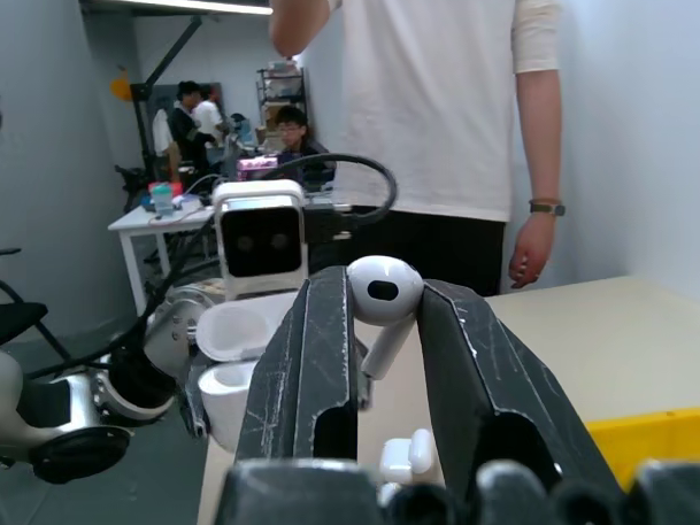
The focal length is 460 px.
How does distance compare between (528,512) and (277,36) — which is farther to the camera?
(277,36)

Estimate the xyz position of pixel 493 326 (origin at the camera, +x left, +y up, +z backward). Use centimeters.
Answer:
(-2.3, -1.0, -7.4)

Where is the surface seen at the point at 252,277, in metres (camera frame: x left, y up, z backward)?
(0.050, -0.008, -0.233)

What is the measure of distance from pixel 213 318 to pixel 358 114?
0.815 m

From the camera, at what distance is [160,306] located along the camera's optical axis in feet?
0.988

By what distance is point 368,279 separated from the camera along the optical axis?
9.9 centimetres

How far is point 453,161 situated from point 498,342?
908mm

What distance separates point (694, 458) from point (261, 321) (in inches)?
15.44

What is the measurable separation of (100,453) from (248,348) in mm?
212

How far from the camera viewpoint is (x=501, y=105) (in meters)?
0.905

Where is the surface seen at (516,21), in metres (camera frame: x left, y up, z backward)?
(-0.322, 0.467, -0.865)

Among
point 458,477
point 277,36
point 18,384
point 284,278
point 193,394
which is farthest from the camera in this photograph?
point 277,36

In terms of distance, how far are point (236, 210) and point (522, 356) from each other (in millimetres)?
173

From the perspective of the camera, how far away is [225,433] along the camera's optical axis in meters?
0.177

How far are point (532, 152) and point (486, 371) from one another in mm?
982

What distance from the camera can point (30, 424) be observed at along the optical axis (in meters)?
0.306

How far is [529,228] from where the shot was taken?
0.960 meters

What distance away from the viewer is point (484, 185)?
93.9cm

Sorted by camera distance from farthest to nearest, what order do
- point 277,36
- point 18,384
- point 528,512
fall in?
point 277,36 → point 18,384 → point 528,512

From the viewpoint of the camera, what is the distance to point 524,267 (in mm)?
975

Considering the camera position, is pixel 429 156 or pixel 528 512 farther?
pixel 429 156

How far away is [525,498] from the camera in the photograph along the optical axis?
1.91 inches

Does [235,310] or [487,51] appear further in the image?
[487,51]
